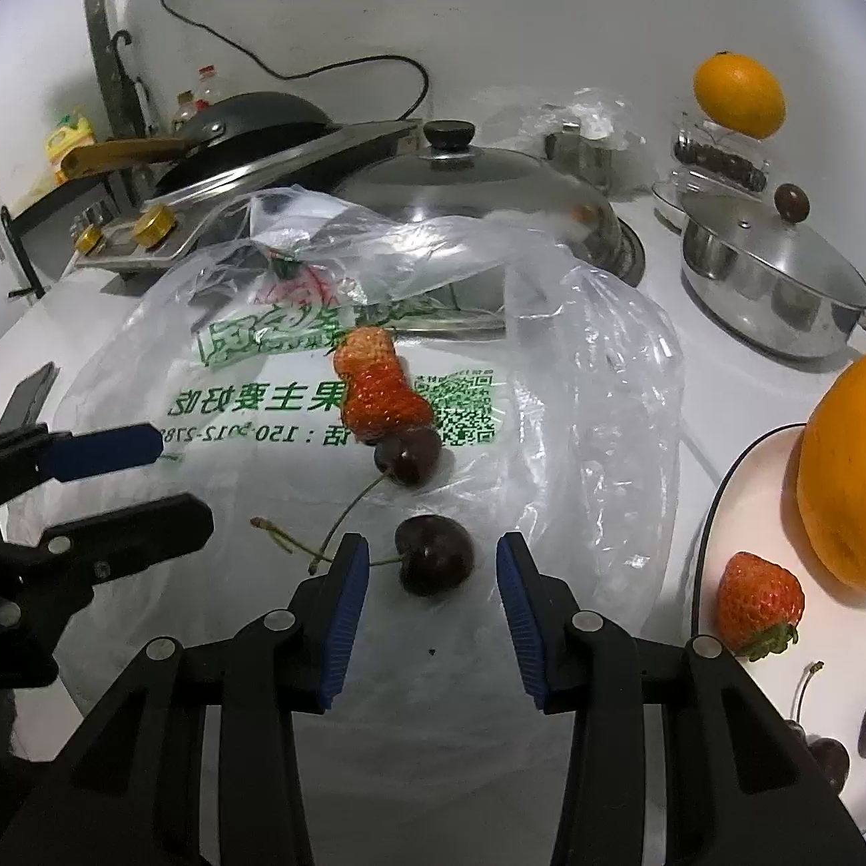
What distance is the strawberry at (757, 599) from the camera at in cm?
8.7 centimetres
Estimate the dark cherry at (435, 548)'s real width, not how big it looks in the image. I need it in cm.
2.4 centimetres
